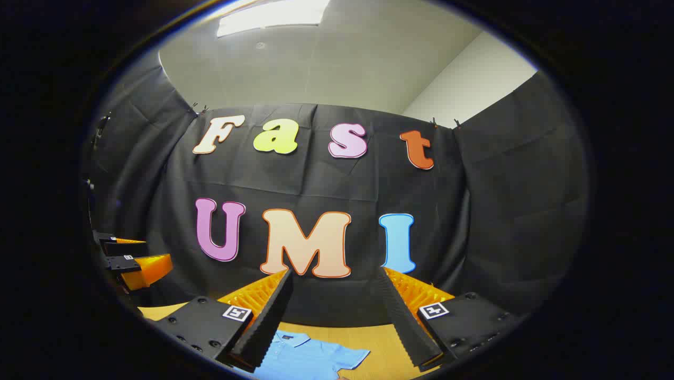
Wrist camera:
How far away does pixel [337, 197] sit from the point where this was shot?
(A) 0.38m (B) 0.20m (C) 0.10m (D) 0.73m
D
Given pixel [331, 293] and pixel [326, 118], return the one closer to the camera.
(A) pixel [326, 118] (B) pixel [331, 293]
B
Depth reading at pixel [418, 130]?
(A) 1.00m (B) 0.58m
A
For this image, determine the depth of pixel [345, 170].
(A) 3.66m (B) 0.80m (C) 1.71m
B
